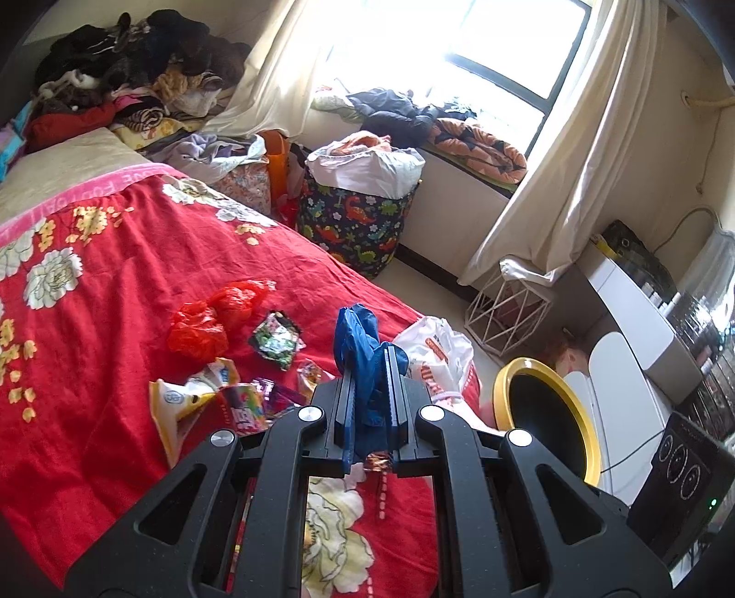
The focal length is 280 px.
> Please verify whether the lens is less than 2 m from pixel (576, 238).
Yep
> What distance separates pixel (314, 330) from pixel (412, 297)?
1.134 m
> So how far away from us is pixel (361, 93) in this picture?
1.392 m
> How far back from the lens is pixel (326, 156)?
1.017 m
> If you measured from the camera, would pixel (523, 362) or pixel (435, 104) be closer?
Pixel (523, 362)
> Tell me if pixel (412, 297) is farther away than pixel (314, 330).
Yep
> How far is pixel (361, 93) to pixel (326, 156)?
0.764 m
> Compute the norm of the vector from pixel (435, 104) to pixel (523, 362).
1.533 m
